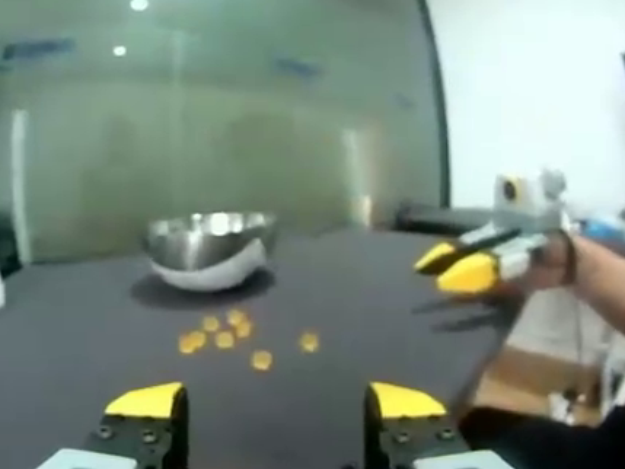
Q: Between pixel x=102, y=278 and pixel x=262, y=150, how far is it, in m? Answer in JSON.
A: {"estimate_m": 0.586}
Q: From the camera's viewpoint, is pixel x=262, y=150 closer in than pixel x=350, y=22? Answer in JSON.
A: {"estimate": true}
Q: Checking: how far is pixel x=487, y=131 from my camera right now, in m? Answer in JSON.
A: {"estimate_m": 1.332}
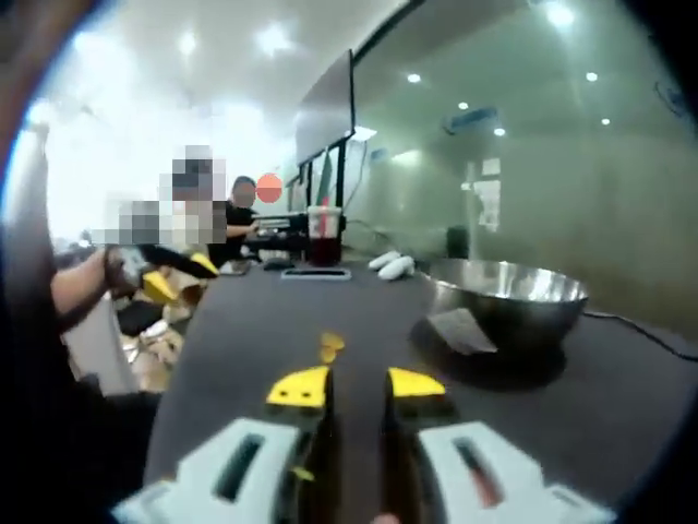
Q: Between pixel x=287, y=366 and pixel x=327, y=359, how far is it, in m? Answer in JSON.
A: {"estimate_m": 0.041}
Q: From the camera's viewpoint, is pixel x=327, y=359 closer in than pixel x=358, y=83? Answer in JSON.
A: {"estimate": true}
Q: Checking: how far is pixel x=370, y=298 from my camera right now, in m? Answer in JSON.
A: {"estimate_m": 0.408}
